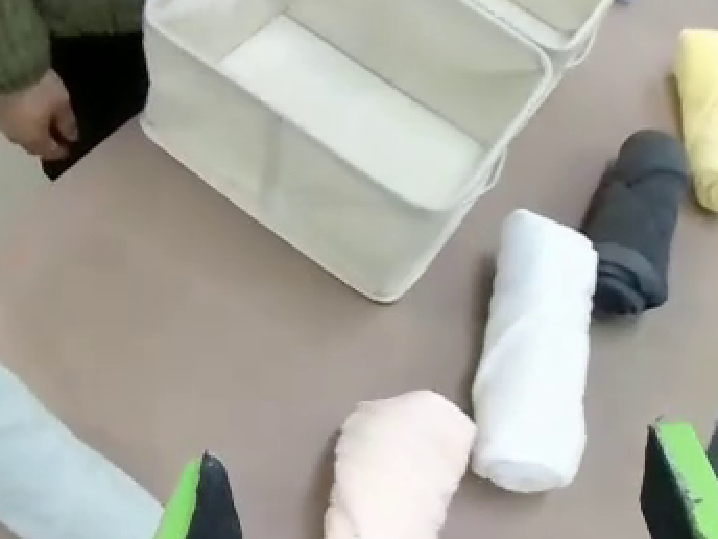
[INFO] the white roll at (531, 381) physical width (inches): 3.2
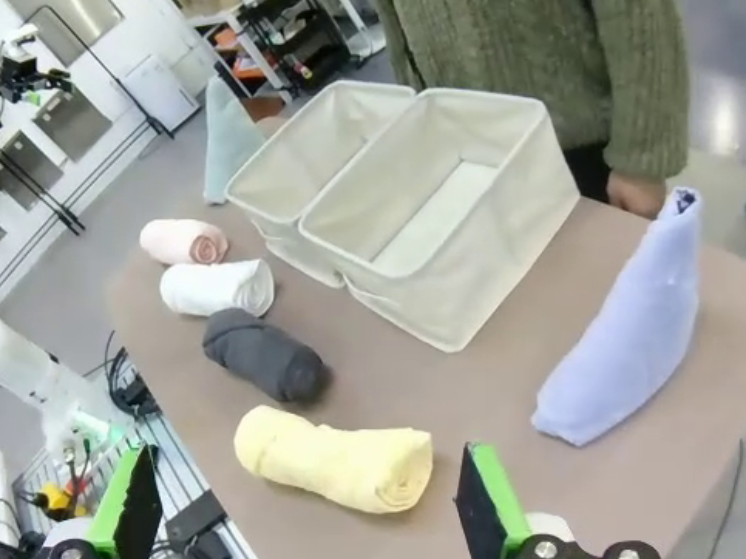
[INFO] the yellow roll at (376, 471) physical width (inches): 2.8
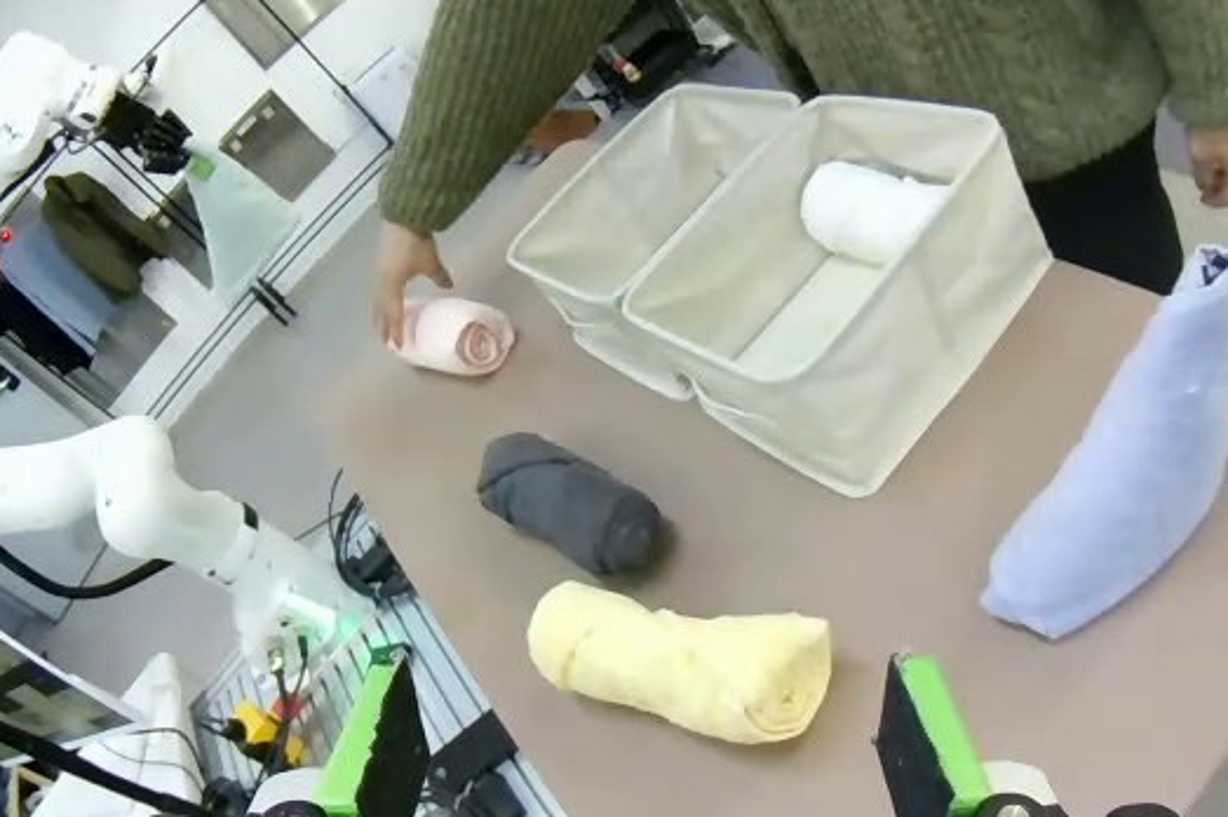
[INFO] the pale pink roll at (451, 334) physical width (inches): 3.4
